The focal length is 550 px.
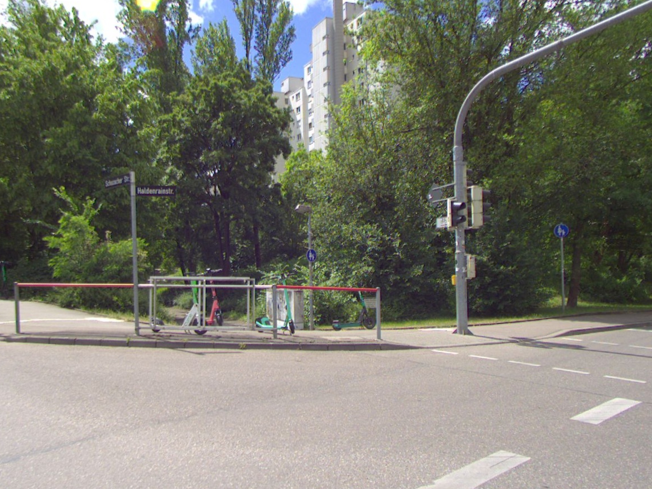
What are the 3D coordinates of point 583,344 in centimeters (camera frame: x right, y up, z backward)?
(494, -188, -1158)

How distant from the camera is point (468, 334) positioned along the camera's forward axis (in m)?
12.0

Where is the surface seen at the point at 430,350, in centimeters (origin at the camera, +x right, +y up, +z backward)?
(181, -180, -1008)

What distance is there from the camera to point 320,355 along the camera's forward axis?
886 centimetres

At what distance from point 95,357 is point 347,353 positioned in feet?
13.4

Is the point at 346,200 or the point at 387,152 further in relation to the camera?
the point at 346,200

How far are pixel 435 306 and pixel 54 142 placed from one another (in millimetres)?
15576

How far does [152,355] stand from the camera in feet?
27.6

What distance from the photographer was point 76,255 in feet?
56.9

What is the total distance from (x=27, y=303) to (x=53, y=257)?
199cm

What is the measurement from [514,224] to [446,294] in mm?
3667

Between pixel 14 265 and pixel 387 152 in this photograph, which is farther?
pixel 387 152

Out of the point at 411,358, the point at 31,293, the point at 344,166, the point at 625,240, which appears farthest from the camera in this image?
the point at 625,240

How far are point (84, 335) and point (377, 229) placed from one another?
11959mm

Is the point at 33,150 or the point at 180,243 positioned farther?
the point at 180,243

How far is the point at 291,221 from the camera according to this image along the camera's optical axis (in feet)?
142

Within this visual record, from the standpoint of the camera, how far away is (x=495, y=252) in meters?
19.8

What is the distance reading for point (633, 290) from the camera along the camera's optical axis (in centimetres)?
3289

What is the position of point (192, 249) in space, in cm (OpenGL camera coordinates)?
(-845, -28, -3425)

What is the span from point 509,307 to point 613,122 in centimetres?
743

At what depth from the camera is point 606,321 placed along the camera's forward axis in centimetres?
1587

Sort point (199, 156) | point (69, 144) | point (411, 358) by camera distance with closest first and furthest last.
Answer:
point (411, 358)
point (69, 144)
point (199, 156)

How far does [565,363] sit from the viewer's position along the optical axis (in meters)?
9.11
